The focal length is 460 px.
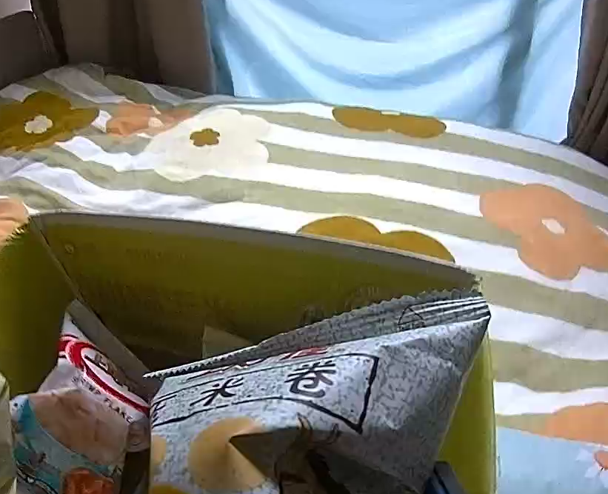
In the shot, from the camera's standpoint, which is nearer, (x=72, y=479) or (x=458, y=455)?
(x=458, y=455)

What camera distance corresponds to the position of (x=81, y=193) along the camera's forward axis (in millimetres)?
849

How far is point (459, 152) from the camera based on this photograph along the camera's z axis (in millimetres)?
947

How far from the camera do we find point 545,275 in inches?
27.06

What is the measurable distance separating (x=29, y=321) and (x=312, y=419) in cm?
28.6

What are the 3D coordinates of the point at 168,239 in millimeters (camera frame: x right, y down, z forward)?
(-79, -6, 262)

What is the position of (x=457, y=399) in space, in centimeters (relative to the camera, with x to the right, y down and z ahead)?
(3.9, 3.7, 10.5)

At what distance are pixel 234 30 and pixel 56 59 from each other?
1.884 feet

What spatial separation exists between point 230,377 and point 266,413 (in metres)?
0.022

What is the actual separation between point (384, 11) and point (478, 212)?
0.748 meters

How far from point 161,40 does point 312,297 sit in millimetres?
1313

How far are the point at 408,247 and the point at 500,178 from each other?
32.3cm

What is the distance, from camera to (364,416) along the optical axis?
0.299ft

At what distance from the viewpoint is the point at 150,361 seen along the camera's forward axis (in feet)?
1.057

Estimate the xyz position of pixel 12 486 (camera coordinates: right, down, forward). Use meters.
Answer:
(-0.132, 0.098, 0.151)

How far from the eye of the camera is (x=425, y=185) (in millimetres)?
860

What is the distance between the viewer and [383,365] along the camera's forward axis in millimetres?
100

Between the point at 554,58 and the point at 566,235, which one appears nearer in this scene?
the point at 566,235

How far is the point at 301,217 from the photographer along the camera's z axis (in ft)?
2.594

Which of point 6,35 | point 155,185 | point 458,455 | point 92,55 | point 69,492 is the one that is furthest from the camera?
point 92,55

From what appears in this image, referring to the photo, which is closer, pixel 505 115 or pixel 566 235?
pixel 566 235

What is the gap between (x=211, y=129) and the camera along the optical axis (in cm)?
99.8

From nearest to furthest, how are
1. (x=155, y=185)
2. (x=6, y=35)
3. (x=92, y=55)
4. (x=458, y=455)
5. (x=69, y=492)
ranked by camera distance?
(x=458, y=455) → (x=69, y=492) → (x=155, y=185) → (x=6, y=35) → (x=92, y=55)
